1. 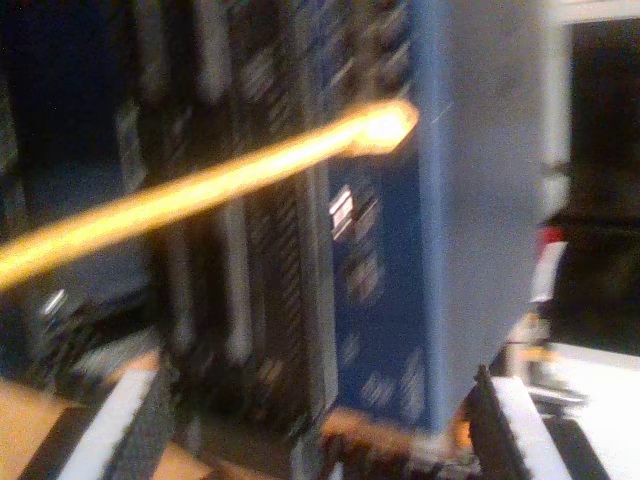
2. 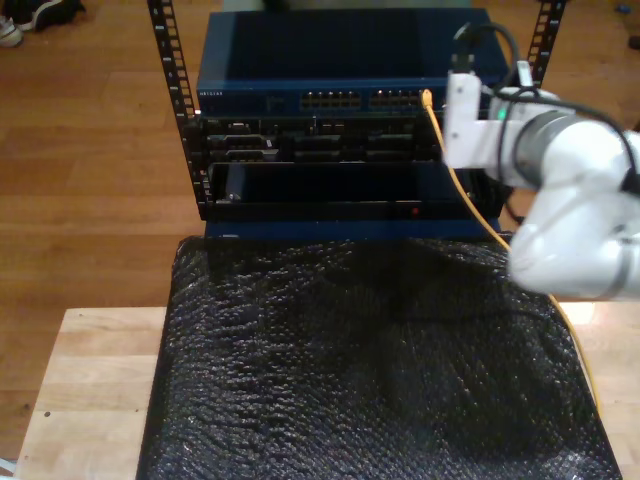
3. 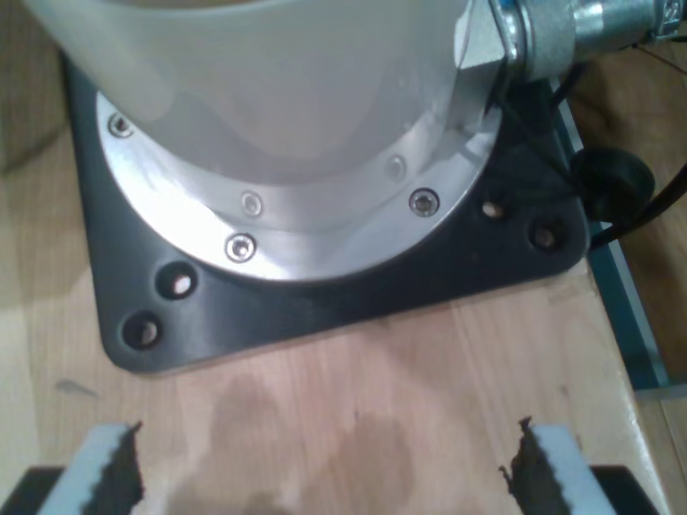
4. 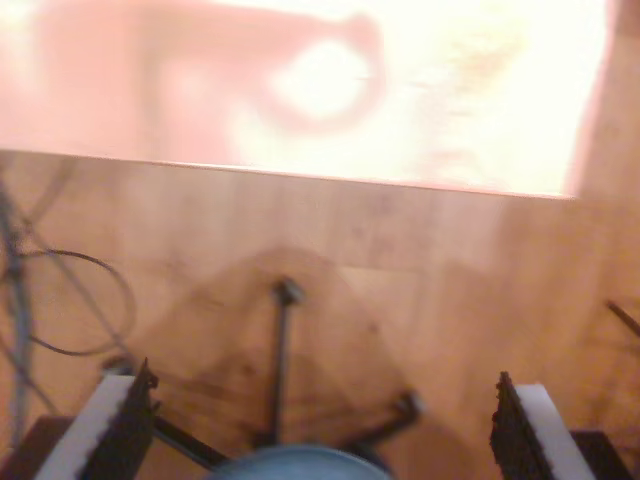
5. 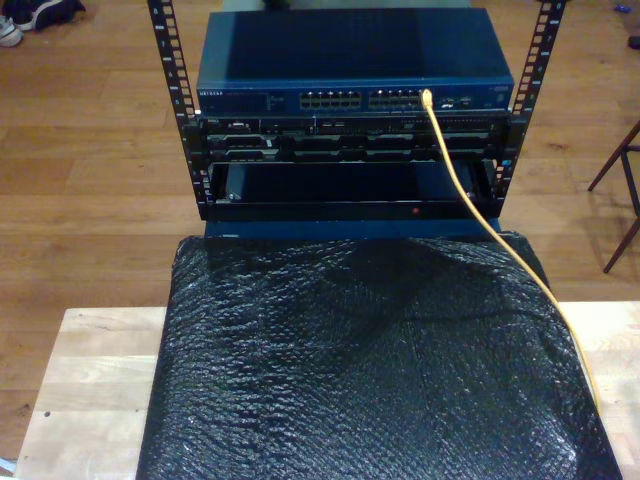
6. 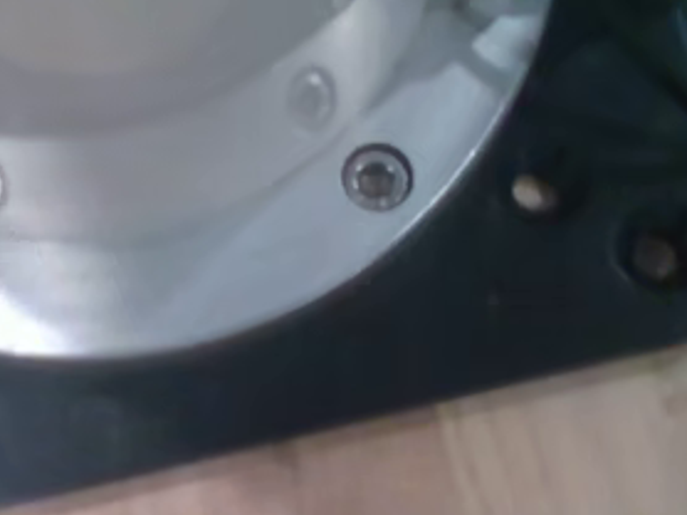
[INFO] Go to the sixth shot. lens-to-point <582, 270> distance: 19.8 centimeters
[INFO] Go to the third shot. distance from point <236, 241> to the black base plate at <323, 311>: 3.3 centimeters
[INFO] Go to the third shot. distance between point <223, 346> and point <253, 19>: 11.8 centimeters
